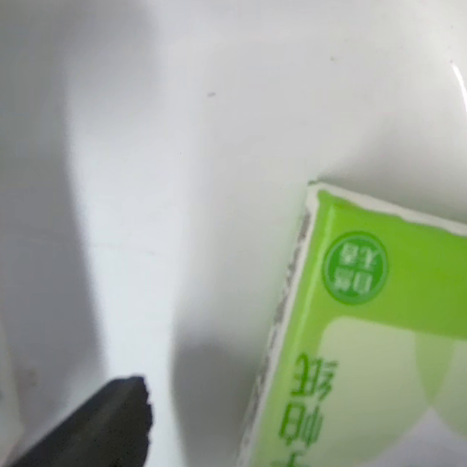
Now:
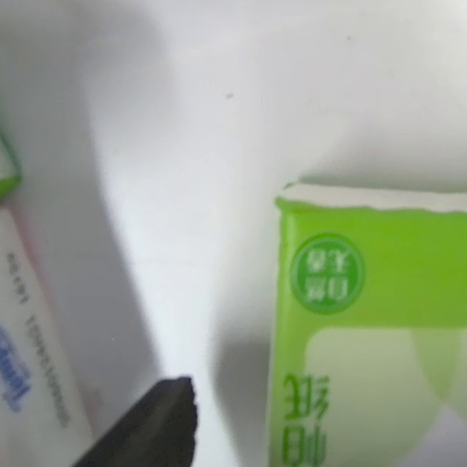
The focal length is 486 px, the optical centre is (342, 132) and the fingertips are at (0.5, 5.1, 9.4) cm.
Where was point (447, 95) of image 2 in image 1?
[415, 125]
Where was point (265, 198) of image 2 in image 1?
[237, 197]
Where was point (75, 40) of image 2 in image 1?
[64, 14]
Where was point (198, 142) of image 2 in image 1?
[174, 134]
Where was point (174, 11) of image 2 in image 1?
[167, 5]
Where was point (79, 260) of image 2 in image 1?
[34, 235]
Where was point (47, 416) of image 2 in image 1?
out of view
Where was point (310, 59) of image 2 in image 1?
[292, 73]
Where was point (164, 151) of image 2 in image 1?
[137, 138]
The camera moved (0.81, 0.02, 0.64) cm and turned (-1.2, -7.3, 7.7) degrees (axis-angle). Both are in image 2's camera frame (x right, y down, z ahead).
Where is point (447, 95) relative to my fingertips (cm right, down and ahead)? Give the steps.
In image 1: (415, 125)
Lens distortion: small
With the camera's turn undone = (415, 125) rotated by (1.2, 7.3, -7.7) degrees = (477, 100)
Parallax in x = 477 - 447 = 30 px
Pixels from centre = 477 - 342 = 135 px
Depth = (focal length × move right - pixels from centre × move ahead) / parallax = (486 × 0.81 - 135 × 0.64) / 30 = (393.66 - 86.4) / 30 = 307.26 / 30 = 10.2 cm
Right of the camera = (x - centre x) × depth / focal length = (447 - 342) × 10.2 / 486 = 2.2 cm
Down from the camera = (y - centre y) × depth / focal length = (95 - 132) × 10.2 / 486 = -0.8 cm
Offset = (right, down, depth) - fingertips = (2.2, -0.8, 10.2) - (0.5, 5.1, 9.4) = (1.7, -5.9, 0.8) cm
Would closing now pinch that exact spot? no
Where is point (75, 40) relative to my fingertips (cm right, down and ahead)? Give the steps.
In image 1: (64, 14)
Lens distortion: small
With the camera's turn undone = (64, 14) rotated by (1.2, 7.3, -7.7) degrees = (127, 43)
Parallax in x = 127 - 75 = 52 px
Pixels from centre = 127 - 342 = -215 px
Depth = (focal length × move right - pixels from centre × move ahead) / parallax = (486 × 0.81 - (-215) × 0.64) / 52 = (393.66 - (-137.6)) / 52 = 531.26 / 52 = 10.2 cm
Right of the camera = (x - centre x) × depth / focal length = (75 - 342) × 10.2 / 486 = -5.6 cm
Down from the camera = (y - centre y) × depth / focal length = (40 - 132) × 10.2 / 486 = -1.9 cm
Offset = (right, down, depth) - fingertips = (-5.6, -1.9, 10.2) - (0.5, 5.1, 9.4) = (-6.1, -7.0, 0.8) cm
Would closing now pinch that exact spot? no
